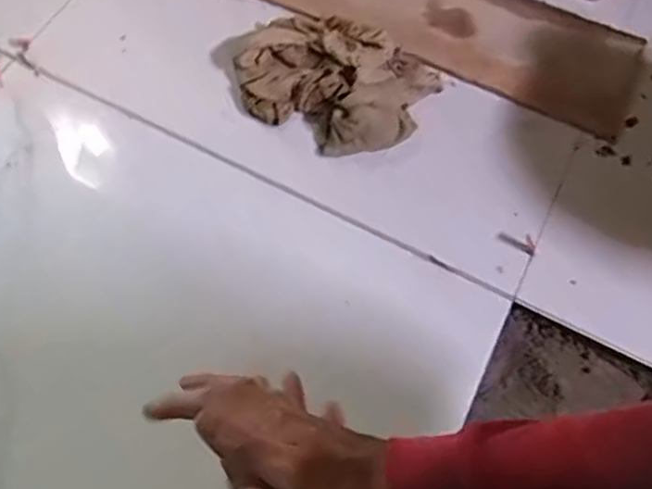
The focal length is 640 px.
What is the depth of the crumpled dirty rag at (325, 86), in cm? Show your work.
Edge pixels: (235, 83), (445, 83)
Physical size ≈ 22.8 cm
Size in the image = 445 − 235 = 210 px
Distance = focal length × physical size ÷ size in the image = 640 × 22.8 ÷ 210 = 69.5 cm
